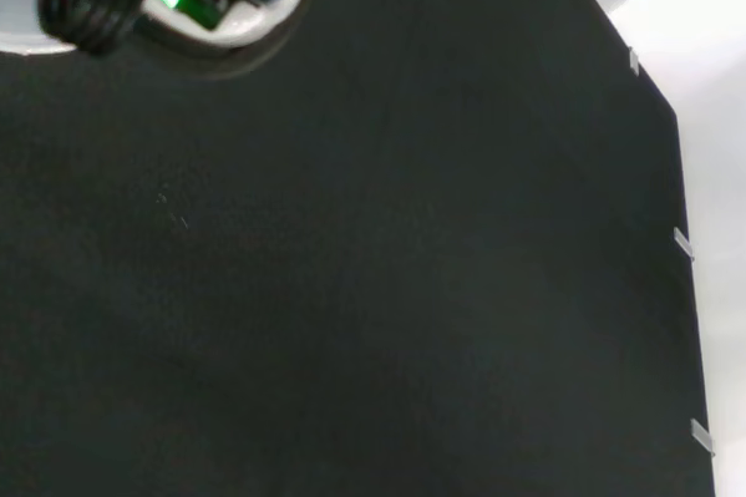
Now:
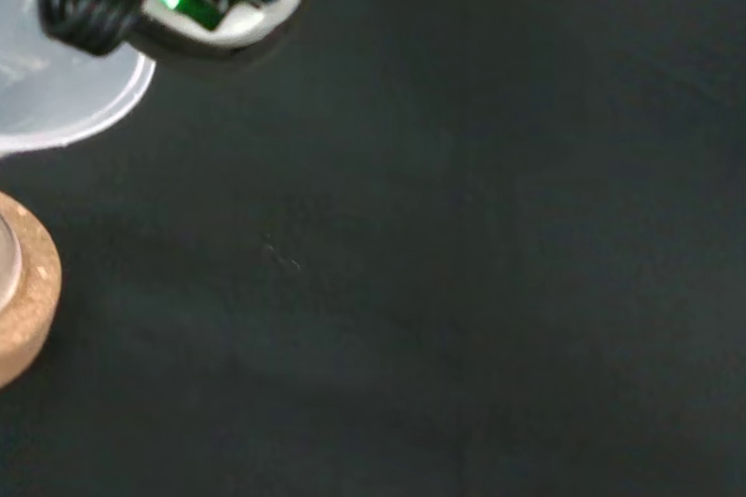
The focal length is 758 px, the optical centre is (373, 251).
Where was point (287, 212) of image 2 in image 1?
[190, 167]
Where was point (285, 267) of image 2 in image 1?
[173, 222]
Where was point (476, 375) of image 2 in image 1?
[325, 381]
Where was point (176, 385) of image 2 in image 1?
[26, 312]
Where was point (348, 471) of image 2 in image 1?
[178, 445]
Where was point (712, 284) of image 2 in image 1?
[546, 353]
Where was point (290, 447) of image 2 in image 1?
[128, 407]
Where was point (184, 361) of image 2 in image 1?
[42, 289]
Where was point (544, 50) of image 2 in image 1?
[467, 92]
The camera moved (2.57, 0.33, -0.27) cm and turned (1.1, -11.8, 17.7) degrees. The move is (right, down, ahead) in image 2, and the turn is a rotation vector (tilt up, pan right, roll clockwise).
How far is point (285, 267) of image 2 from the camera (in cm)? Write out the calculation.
Same point in image 1: (173, 222)
Lens distortion: small
With the camera's turn undone = (173, 222) rotated by (-1.1, 11.8, -17.7) degrees = (334, 274)
Shift in x = 334 - 285 = 49 px
Pixels from centre = 334 - 373 = -39 px
Depth = (focal length * move right - pixels from centre * move ahead) / shift = (758 * 2.57 - (-39) * (-0.27)) / 49 = (1948.06 - 10.53) / 49 = 1937.53 / 49 = 39.5 cm
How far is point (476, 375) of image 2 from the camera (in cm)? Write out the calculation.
Same point in image 1: (325, 381)
Lens distortion: small
With the camera's turn undone = (325, 381) rotated by (-1.1, 11.8, -17.7) degrees = (525, 382)
Shift in x = 525 - 476 = 49 px
Pixels from centre = 525 - 373 = 152 px
Depth = (focal length * move right - pixels from centre * move ahead) / shift = (758 * 2.57 - 152 * (-0.27)) / 49 = (1948.06 - (-41.04)) / 49 = 1989.1 / 49 = 40.6 cm
